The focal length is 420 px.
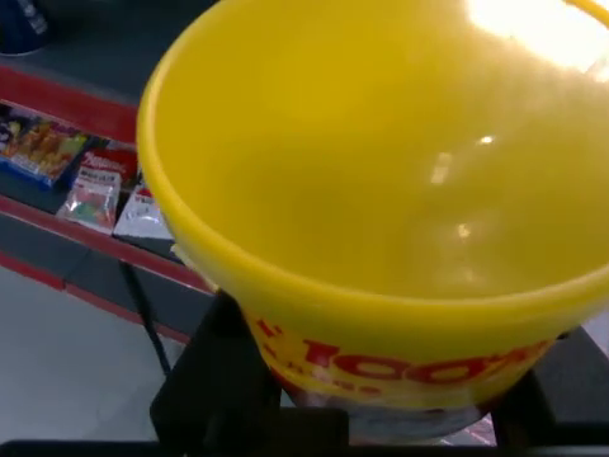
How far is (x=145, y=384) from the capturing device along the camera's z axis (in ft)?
3.881

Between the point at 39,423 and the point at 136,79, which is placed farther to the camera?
the point at 39,423

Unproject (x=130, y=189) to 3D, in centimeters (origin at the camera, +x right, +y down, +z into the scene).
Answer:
(-34.1, -7.6, 85.5)

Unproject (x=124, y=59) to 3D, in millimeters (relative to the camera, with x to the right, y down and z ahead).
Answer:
(-179, -170, 437)

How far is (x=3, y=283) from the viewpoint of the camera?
1377 millimetres

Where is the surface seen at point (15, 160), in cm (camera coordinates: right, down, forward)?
(-59.3, -14.0, 91.6)

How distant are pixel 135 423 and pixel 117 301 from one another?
0.326m

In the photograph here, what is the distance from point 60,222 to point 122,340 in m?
0.506

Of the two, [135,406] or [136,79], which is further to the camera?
[135,406]

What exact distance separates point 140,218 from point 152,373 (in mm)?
570

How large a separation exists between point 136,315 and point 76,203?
1.448 ft

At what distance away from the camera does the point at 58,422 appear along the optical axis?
1161mm

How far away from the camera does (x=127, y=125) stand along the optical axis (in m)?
0.416

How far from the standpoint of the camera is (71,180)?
0.901 meters

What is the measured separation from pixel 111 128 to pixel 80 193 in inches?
19.98

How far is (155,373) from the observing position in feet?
3.918

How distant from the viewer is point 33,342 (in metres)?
1.275

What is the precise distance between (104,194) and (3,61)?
17.04 inches

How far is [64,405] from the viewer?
3.870 feet

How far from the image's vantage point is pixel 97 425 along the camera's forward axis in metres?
1.145
